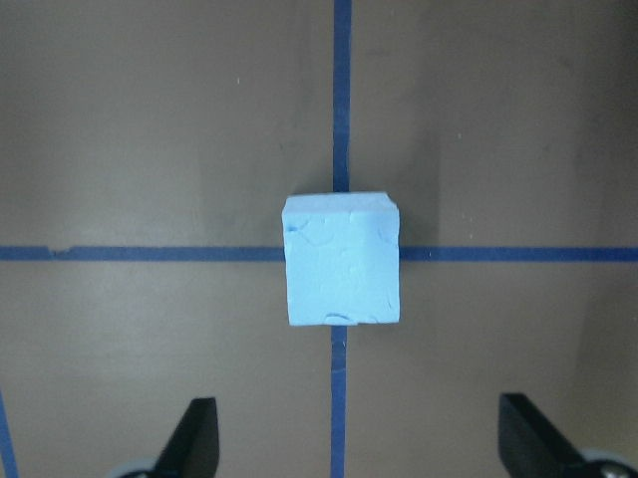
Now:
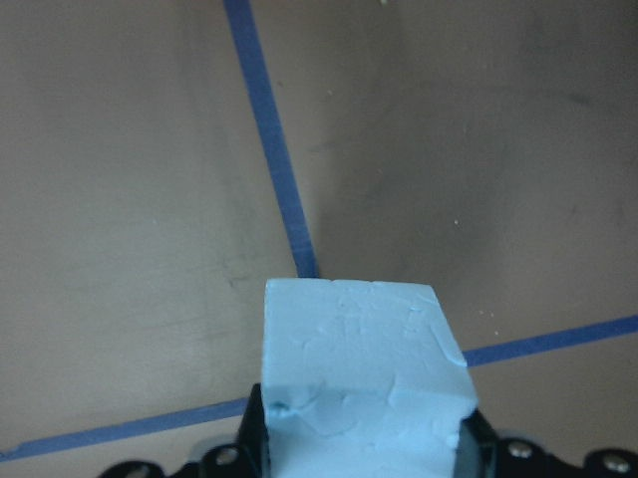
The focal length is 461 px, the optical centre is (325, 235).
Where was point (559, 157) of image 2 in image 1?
[543, 104]
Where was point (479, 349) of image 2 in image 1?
[455, 246]
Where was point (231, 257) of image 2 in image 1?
[287, 124]
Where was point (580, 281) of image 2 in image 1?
[541, 207]
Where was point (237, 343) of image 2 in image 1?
[272, 197]
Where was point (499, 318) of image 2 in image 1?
[475, 223]
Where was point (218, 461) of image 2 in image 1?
on the gripper
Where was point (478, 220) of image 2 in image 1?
[475, 139]
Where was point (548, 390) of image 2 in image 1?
[500, 296]
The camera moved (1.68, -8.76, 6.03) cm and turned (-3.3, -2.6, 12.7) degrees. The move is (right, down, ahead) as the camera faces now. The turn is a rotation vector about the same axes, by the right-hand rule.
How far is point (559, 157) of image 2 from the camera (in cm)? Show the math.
In image 1: (543, 104)
Lens distortion: small
With the camera's turn undone = (543, 104) rotated by (3.3, 2.6, -12.7) degrees = (535, 22)
Shift in y = 22 - 157 = -135 px
Pixels from centre = 22 - 235 = -213 px
Depth = (focal length * move down - pixels from centre * move ahead) / shift = (461 * (-8.76) - (-213) * 6.03) / (-135) = (-4038.36 - (-1284.39)) / (-135) = -2753.97 / (-135) = 20.4 cm
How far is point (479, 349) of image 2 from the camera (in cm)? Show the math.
In image 1: (455, 246)
Lens distortion: small
With the camera's turn undone = (455, 246) rotated by (3.3, 2.6, -12.7) degrees = (474, 188)
Shift in y = 188 - 349 = -161 px
Pixels from centre = 188 - 235 = -47 px
Depth = (focal length * move down - pixels from centre * move ahead) / shift = (461 * (-8.76) - (-47) * 6.03) / (-161) = (-4038.36 - (-283.41)) / (-161) = -3754.95 / (-161) = 23.3 cm
